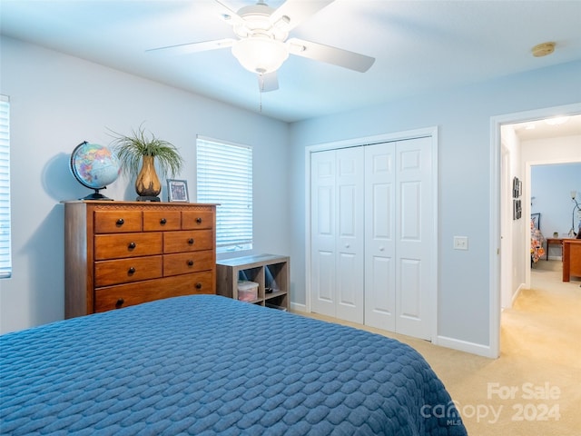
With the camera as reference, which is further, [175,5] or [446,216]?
[446,216]

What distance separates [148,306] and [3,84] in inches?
70.6

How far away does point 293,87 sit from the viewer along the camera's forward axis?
3.08 m

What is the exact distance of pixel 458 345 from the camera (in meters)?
3.16

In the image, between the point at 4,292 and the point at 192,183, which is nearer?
the point at 4,292

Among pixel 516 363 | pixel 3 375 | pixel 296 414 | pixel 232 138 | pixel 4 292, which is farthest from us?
pixel 232 138

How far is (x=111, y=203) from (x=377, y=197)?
103 inches

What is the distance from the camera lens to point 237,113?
3729 millimetres

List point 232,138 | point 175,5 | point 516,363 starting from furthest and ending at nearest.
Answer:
point 232,138, point 516,363, point 175,5

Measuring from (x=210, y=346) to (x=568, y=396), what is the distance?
2.60m

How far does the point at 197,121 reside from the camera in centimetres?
333

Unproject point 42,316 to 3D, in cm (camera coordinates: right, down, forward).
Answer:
(-176, 70, 235)

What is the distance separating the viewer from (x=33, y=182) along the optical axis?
2301 mm

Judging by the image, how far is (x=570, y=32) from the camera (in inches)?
84.4

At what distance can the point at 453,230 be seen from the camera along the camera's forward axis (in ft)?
10.4

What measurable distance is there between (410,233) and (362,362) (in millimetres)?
2536

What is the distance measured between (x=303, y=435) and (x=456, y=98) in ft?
10.7

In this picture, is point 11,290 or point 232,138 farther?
point 232,138

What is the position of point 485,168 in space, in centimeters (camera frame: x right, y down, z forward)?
(176, -45, 300)

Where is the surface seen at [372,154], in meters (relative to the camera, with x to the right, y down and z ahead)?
(0.92, -0.70, 3.70)

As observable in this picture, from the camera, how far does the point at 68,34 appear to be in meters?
2.16

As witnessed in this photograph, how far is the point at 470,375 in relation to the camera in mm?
2648

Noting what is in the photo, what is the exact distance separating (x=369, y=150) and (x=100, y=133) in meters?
2.64
